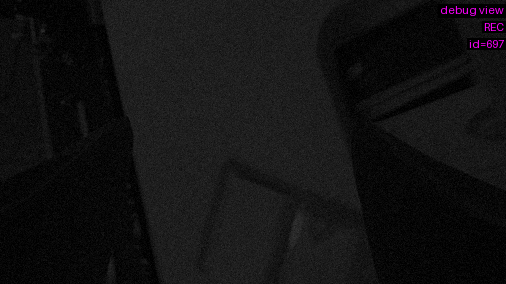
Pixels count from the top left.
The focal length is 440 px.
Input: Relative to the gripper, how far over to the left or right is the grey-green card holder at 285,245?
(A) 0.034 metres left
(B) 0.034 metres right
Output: B
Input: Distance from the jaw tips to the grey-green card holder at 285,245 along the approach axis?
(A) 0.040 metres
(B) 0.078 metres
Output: A
